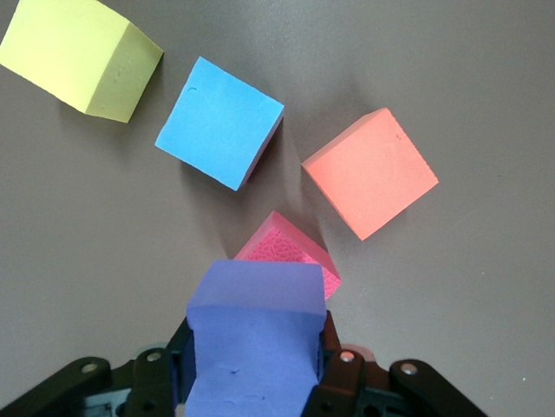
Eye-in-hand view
sensor-to-red block near (290, 252) distance (millimetres): 218
distance between the purple block near (256, 334) and the red block near (290, 252) (millimetres): 89
depth at the purple block near (256, 334) (millimetres): 134
nearer of the surface at (64, 129) and the surface at (290, 256): surface at (290, 256)
3D dist the surface at (64, 129) to the surface at (538, 301) (millimetres): 421
